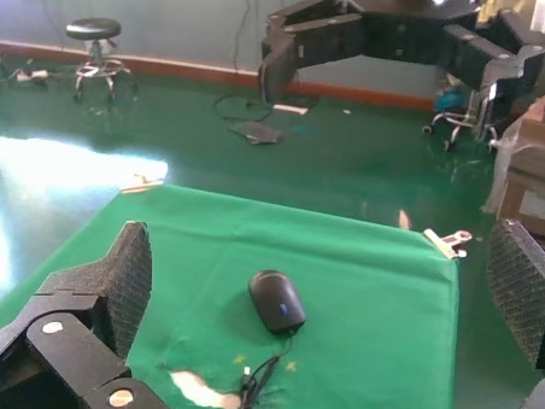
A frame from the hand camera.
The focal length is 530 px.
(1) Estimate the distance from the camera to the black mouse at [276, 301]. Answer in a sentence.
Solution: The depth is 68cm.
(2) Tell me the distance from the camera to the surface at [417, 186]. Tell me briefly.
Solution: 252cm or so.
(3) distance from camera to the surface at [306, 133]? Answer in a sentence.
Solution: That's 299cm.
(4) How much deeper does the surface at [241, 88] sit in the image than the surface at [252, 374]? Answer in a sentence.
Solution: The surface at [241, 88] sits 291cm further back.
(5) Figure out whether the surface at [433, 80] or the surface at [31, 241] is nearer the camera. Answer in a sentence.
Solution: The surface at [31, 241] is closest.
(6) Estimate the distance that separates the surface at [417, 186] and the black mouse at [276, 301]. Tell me briefly.
Solution: 198cm
(7) The surface at [252, 374] and the surface at [31, 241]: distance? Tell me briefly.
Solution: ~174cm
(8) Check whether the distance from the camera to the surface at [165, 138] exceeds 700cm. Return a boolean.
Solution: False
